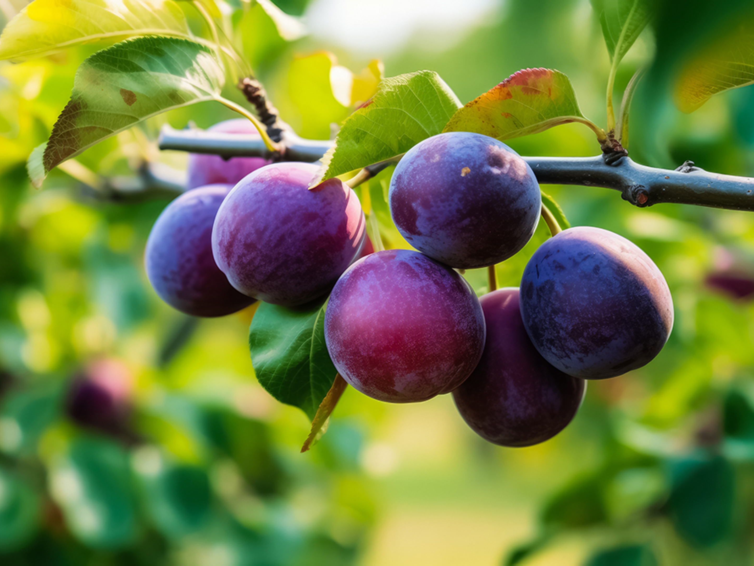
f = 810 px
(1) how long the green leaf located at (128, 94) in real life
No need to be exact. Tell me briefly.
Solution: Roughly 3 inches at its longest.
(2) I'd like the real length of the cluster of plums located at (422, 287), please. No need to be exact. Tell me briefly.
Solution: 6 inches or so.
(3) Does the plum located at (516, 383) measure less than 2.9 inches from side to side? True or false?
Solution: True
